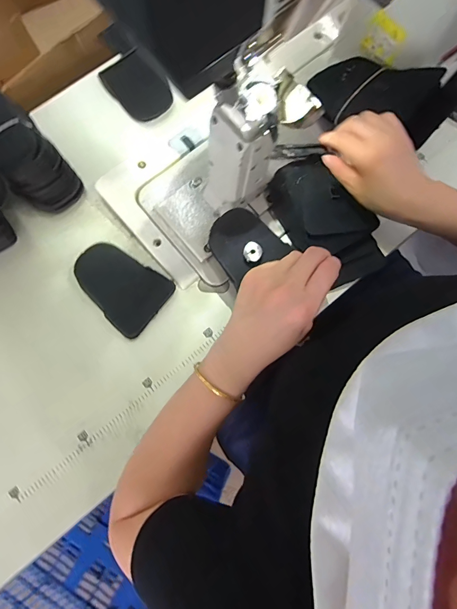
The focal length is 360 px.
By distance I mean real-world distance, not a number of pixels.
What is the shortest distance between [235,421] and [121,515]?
0.866 ft

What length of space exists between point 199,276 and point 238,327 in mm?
180

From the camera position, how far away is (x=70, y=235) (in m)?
0.52

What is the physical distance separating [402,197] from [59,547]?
1062 millimetres

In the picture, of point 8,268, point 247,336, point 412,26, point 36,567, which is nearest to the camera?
point 247,336

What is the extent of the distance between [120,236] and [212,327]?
18.5cm

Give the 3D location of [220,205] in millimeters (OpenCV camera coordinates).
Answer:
(-10, -132, 481)

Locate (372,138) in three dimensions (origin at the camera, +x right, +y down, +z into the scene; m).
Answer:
(0.151, -0.175, 0.380)

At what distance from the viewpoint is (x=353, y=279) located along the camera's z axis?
475 mm

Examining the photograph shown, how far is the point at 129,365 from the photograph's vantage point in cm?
46.2

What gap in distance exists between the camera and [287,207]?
48.1 cm

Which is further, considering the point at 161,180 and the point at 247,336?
the point at 161,180

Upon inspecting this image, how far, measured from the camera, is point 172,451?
347 millimetres

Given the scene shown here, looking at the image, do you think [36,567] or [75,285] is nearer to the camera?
[75,285]

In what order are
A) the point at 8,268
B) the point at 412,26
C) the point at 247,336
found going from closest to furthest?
the point at 247,336
the point at 412,26
the point at 8,268

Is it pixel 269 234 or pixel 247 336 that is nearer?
pixel 247 336

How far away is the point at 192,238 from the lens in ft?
1.60

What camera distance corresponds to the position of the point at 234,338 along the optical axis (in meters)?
0.33

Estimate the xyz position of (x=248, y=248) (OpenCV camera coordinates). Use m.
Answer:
(0.024, -0.069, 0.443)

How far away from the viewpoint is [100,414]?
448 millimetres

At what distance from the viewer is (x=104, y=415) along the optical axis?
44.8 cm

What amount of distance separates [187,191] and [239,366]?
274mm
